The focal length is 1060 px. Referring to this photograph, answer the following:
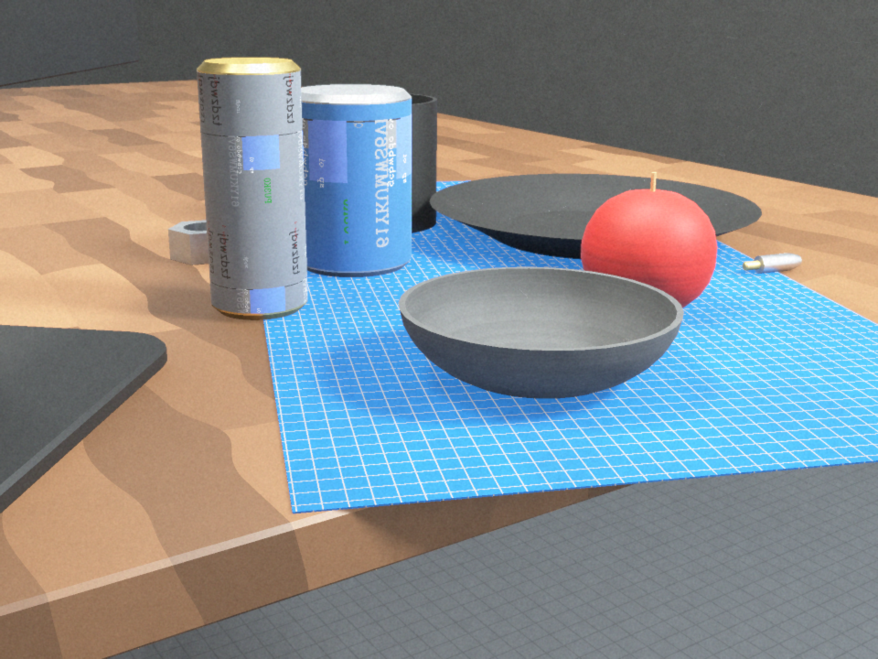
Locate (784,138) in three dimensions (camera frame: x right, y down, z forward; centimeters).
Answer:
(109.7, -60.6, 337.5)

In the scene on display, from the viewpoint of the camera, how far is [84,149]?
112.6 centimetres

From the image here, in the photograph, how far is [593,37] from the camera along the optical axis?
142.44 inches

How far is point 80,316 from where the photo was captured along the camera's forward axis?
578 mm

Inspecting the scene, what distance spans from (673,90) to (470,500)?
3322mm

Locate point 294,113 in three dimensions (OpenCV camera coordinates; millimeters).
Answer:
(-74, -112, 549)

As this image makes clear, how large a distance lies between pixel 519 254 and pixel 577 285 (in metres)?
0.175

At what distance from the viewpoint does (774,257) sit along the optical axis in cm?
66.7

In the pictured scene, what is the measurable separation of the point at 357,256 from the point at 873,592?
4.755 feet

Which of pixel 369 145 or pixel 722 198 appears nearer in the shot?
pixel 369 145

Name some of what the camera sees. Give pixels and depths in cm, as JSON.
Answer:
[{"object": "bowl", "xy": [540, 323], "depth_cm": 53.5}, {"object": "can", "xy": [253, 186], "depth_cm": 54.5}]

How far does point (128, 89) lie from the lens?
1720 mm

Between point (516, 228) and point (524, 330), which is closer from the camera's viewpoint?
point (524, 330)

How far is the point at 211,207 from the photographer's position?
0.557 m

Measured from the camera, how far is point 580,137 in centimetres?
374.0

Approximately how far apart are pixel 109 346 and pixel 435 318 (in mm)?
155

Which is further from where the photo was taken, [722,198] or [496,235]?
[722,198]

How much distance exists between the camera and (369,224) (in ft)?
2.104
